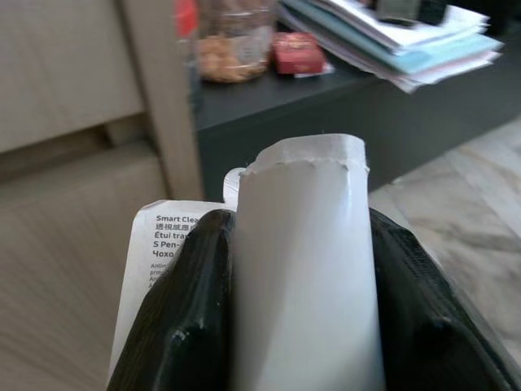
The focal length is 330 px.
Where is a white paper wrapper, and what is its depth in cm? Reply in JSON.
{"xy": [308, 334], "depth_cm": 5.8}
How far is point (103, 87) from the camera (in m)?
0.105
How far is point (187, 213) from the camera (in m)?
0.118
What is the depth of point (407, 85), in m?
0.413
